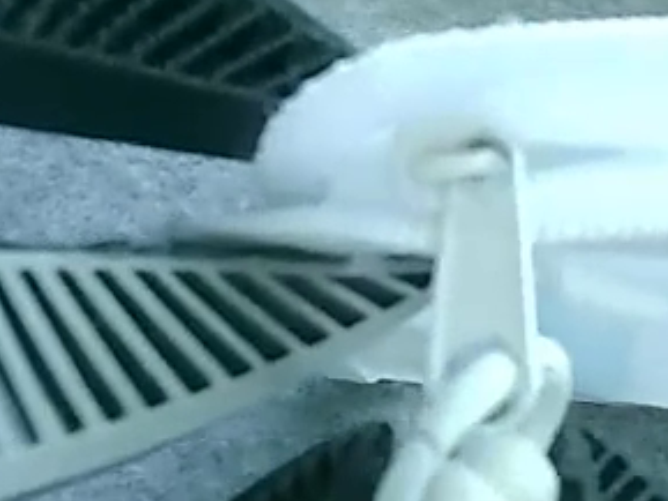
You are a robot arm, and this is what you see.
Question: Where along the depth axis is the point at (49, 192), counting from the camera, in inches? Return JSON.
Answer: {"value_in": 12.1}

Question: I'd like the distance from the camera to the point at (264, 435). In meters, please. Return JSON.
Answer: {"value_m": 0.263}

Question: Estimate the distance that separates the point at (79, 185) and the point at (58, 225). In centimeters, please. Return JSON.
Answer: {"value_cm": 1.5}

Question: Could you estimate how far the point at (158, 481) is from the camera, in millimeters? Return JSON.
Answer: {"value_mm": 256}

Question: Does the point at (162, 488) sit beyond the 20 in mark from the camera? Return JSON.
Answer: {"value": false}

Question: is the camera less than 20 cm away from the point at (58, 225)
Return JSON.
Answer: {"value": false}

